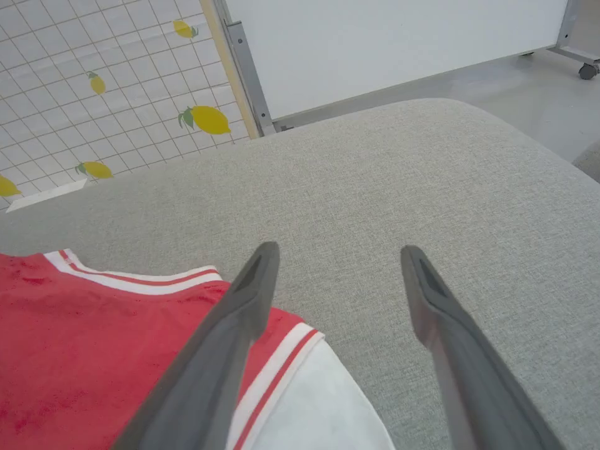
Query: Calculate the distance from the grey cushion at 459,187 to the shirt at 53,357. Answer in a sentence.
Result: In the real scene, the grey cushion at 459,187 and the shirt at 53,357 are separated by 33 cm, point to point.
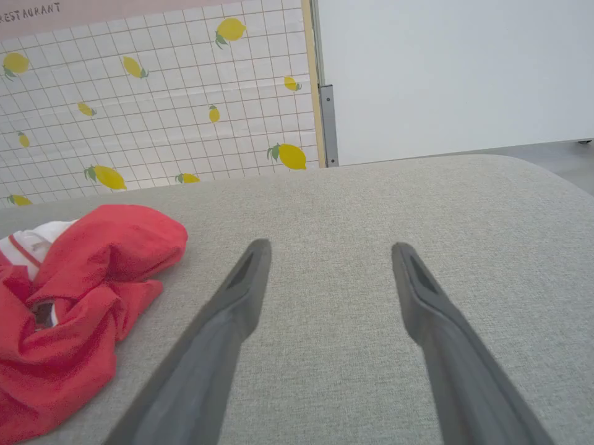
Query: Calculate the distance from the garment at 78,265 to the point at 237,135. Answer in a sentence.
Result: In the real scene, the garment at 78,265 and the point at 237,135 are separated by 76 cm, point to point.
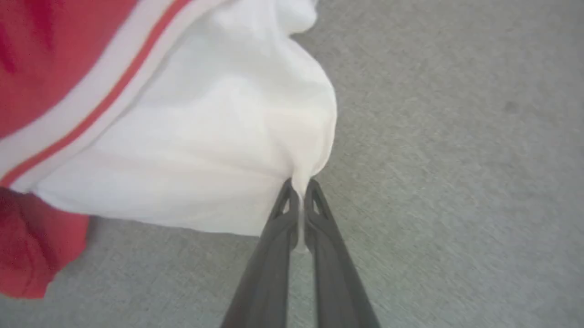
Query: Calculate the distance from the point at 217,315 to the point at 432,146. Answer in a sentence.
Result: In the real scene, the point at 217,315 and the point at 432,146 are separated by 13 cm, point to point.
